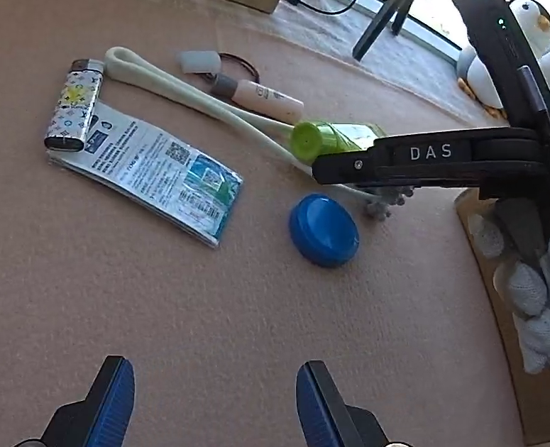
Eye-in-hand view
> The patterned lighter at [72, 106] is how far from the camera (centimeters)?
Looks like 22.7 centimeters.
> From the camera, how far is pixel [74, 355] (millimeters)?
173 millimeters, roughly.
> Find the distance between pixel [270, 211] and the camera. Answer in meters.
That's 0.281 meters.
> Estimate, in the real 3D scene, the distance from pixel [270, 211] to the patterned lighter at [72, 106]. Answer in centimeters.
Close to 13.8 centimeters.
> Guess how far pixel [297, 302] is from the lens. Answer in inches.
10.0 inches.
